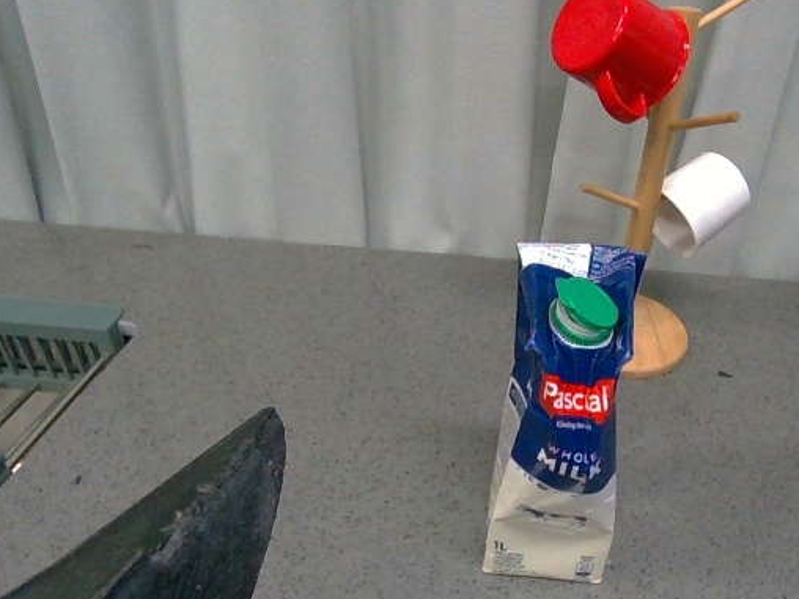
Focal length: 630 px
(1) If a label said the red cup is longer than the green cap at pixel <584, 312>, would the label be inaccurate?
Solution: No
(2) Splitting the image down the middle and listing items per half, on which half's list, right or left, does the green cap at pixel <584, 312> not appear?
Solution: Left
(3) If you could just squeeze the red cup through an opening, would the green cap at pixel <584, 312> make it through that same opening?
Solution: Yes
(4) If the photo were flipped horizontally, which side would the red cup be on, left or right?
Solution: Left
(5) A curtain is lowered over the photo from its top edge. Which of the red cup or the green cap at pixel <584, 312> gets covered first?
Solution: The red cup
